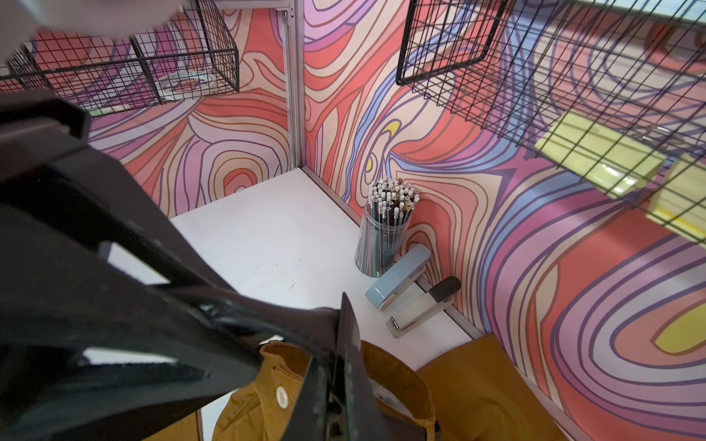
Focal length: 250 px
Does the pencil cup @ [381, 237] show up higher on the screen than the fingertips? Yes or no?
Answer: Yes.
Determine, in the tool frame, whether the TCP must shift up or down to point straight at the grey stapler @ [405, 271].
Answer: Down.
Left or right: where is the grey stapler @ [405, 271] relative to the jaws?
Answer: Right.
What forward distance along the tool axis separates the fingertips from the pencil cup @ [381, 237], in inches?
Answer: 12.7 in.
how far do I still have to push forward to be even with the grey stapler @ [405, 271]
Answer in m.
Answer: 0.319 m.
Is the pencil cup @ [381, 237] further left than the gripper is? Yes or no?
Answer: No.
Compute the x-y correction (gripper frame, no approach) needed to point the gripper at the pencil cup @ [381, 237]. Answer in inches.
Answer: Right by 2.7 in, down by 5.4 in.
